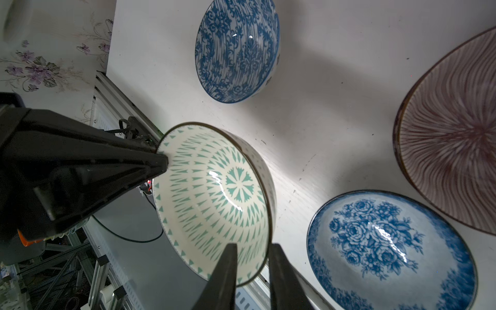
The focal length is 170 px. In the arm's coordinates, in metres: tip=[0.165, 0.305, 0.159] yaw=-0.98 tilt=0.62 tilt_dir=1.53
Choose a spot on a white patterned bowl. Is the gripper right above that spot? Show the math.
White patterned bowl: pixel (214, 193)
Where the gripper would land: (308, 184)
Offset right in the picture ≈ -0.070 m
Offset up in the picture ≈ 0.006 m (as if seen from straight overhead; perspective puts the point's pixel below the landing spot)
Picture right, in the arm's axes = (cos(yaw), sin(yaw)) = (cos(-0.98), sin(-0.98)) = (0.557, -0.830)
Picture up, in the arm's axes = (-sin(yaw), cos(yaw)) = (0.830, 0.557)
Move = offset right × picture right + offset up × picture up = -0.070 × (0.557, -0.830) + 0.006 × (0.830, 0.557) = (-0.034, 0.061) m
New position = tip + move = (0.165, 0.305) + (-0.034, 0.061) = (0.131, 0.366) m
Length of the move = √((-0.034)² + 0.061²) = 0.070 m
Lined up (within 0.02 m)? 0.070 ≥ 0.02, so no
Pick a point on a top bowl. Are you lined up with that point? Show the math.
Top bowl: pixel (236, 48)
Where the gripper would land: (308, 184)
Offset right in the picture ≈ -0.099 m
Offset up in the picture ≈ 0.169 m
Picture right, in the arm's axes = (cos(yaw), sin(yaw)) = (cos(-0.98), sin(-0.98)) = (0.557, -0.830)
Picture up, in the arm's axes = (-sin(yaw), cos(yaw)) = (0.830, 0.557)
Move = offset right × picture right + offset up × picture up = -0.099 × (0.557, -0.830) + 0.169 × (0.830, 0.557) = (0.085, 0.176) m
New position = tip + move = (0.165, 0.305) + (0.085, 0.176) = (0.250, 0.481) m
Length of the move = √(0.085² + 0.176²) = 0.195 m
Lined up (within 0.02 m)? 0.195 ≥ 0.02, so no
